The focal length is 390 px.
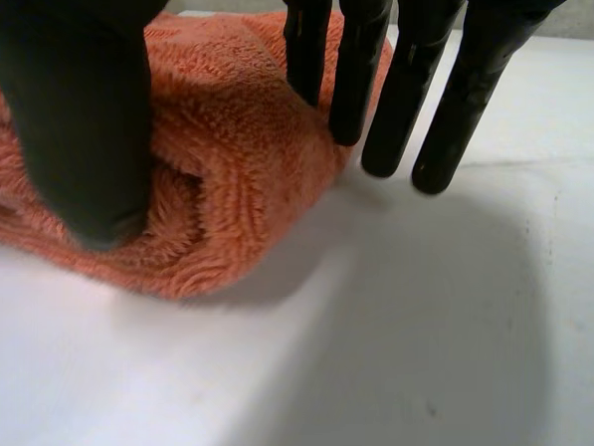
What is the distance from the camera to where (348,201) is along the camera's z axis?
165mm

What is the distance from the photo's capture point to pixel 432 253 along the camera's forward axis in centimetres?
13.8

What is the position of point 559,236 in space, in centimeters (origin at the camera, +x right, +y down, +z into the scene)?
(9.6, 0.5, 14.1)

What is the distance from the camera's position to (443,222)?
151 mm

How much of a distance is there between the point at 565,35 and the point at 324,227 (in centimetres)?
59.2

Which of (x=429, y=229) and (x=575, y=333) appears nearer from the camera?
(x=575, y=333)

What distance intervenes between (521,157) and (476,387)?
0.447 ft

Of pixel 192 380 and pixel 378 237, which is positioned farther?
pixel 378 237

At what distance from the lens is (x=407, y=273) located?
13.1 cm

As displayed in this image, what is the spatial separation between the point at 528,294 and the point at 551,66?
33.9cm

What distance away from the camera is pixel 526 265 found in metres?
0.13

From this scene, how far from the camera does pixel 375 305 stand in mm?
123

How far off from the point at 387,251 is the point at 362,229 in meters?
0.01

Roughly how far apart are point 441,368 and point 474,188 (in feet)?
0.30

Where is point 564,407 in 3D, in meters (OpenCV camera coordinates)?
(0.066, 0.045, 0.097)

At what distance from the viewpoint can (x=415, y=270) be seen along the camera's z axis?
132mm

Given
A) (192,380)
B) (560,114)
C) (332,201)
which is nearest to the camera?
(192,380)

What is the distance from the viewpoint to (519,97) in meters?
0.28

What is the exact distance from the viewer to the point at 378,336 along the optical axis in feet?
0.38

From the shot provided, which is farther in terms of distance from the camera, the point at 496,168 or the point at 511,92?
the point at 511,92

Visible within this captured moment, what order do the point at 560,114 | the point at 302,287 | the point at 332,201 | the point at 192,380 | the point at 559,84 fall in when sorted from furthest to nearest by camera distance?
the point at 559,84 → the point at 560,114 → the point at 332,201 → the point at 302,287 → the point at 192,380

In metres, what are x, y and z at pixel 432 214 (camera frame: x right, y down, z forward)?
(0.054, -0.003, 0.156)
